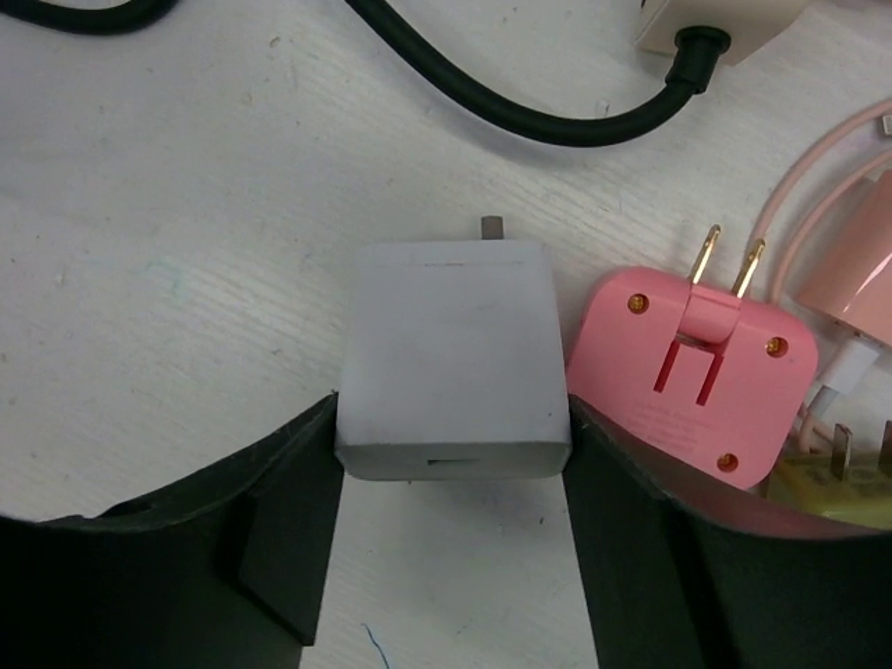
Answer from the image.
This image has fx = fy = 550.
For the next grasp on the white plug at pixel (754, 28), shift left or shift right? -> Right for the white plug at pixel (754, 28).
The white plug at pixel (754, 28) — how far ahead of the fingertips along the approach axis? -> About 5.5 centimetres along the axis.
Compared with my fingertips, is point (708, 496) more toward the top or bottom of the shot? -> Point (708, 496) is nearer the bottom of the shot than the fingertips.
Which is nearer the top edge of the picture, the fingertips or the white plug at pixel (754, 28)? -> The white plug at pixel (754, 28) is nearer the top of the picture than the fingertips.
